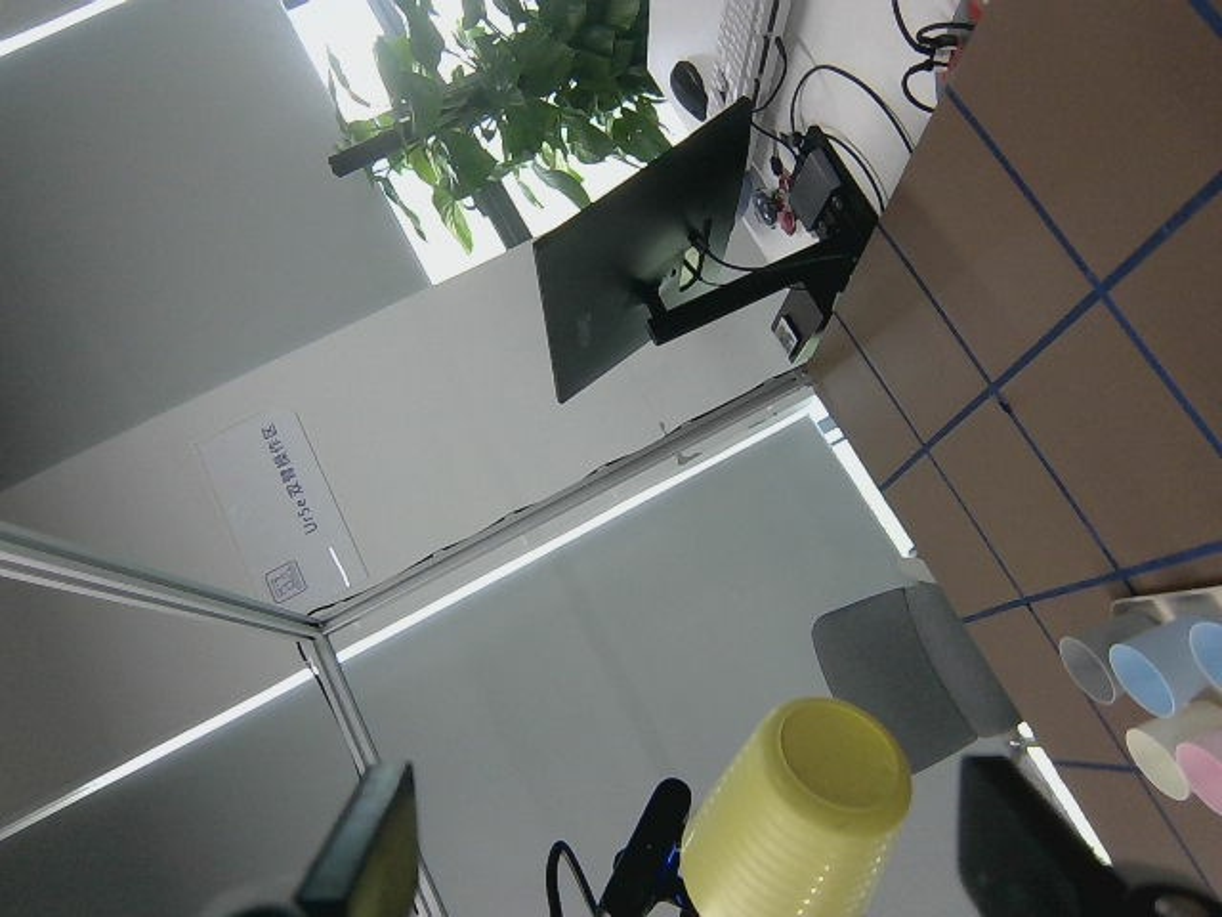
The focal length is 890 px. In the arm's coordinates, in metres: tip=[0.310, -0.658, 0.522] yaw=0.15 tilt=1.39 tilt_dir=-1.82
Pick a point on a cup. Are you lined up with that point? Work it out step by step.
Cup: at (802, 803)
Where the gripper would land if lowered straight down: right of the image
Gap right in the image ≈ 0.037 m (measured in the arm's xy plane; from this camera angle, the point appears left of the landing spot)
Gap up in the image ≈ -0.189 m
Image right, in the arm's axes = (cos(yaw), sin(yaw)) = (cos(0.15), sin(0.15)) = (0.989, 0.149)
Image up, in the arm's axes = (-sin(yaw), cos(yaw)) = (-0.149, 0.989)
Move = gap right * image right + gap up * image up = 0.037 * (0.989, 0.149) + (-0.189) * (-0.149, 0.989) = (0.065, -0.181) m
New position = tip + move = (0.310, -0.658) + (0.065, -0.181) = (0.375, -0.839) m
Distance to move = sqrt(0.065^2 + (-0.181)^2) = 0.192 m
Lined up (within 0.02 m)? 0.192 >= 0.02, so no
